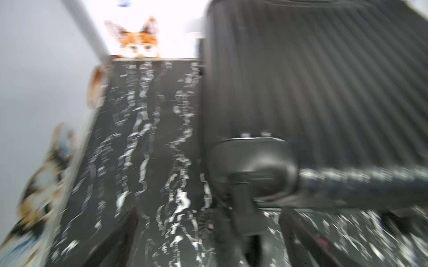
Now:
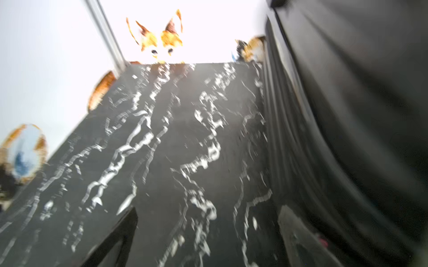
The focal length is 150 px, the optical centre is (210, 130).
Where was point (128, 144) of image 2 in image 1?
[135, 131]
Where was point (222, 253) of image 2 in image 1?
[193, 177]
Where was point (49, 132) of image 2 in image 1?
[73, 125]
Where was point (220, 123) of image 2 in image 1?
[192, 114]
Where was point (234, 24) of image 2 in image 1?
[198, 29]
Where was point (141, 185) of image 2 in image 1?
[151, 153]
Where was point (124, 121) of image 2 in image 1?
[127, 115]
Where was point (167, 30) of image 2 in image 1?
[144, 31]
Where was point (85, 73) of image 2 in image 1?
[82, 74]
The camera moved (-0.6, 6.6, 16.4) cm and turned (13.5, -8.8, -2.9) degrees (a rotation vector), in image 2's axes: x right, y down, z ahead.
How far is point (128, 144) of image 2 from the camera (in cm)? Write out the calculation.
Match in image 1: (135, 131)
Lens distortion: small
Without the rotation = (135, 131) rotated by (-13.5, 8.8, 2.9) degrees = (160, 163)
Shift in x = 160 - 128 = 32 px
Pixels from centre = 160 - 210 = -50 px
Depth = (focal length × move right - pixels from centre × move ahead) / shift = (150 × (-0.6) - (-50) × 16.4) / 32 = (-90 - (-820)) / 32 = 730 / 32 = 22.8 cm
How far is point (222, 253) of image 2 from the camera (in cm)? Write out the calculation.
Match in image 1: (193, 177)
Lens distortion: small, but non-square pixels can throw off triangulation
Depth by eye ≈ 13.8 cm
